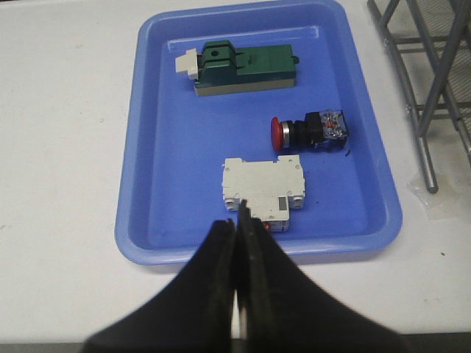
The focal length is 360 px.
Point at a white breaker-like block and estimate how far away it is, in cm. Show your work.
Pixel: (264, 187)
Endpoints: (223, 196), (304, 191)
Apparent size = sqrt((304 - 223)^2 + (196 - 191)^2) = 81 px
Physical size ≈ 7.6 cm
Depth = focal length * physical size / apparent size = 360 * 7.6 / 81 = 33.8 cm
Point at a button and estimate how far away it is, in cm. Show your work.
Pixel: (308, 132)
Endpoints: (271, 137), (347, 127)
Apparent size = sqrt((347 - 271)^2 + (137 - 127)^2) = 77 px
Physical size ≈ 7.8 cm
Depth = focal length * physical size / apparent size = 360 * 7.8 / 77 = 36.5 cm
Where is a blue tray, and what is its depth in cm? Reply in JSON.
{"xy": [155, 169], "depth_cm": 40.0}
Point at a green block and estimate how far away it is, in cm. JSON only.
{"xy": [243, 68], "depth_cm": 42.6}
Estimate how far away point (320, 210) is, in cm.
35.8
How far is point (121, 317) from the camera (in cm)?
32.9
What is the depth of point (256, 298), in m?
0.075
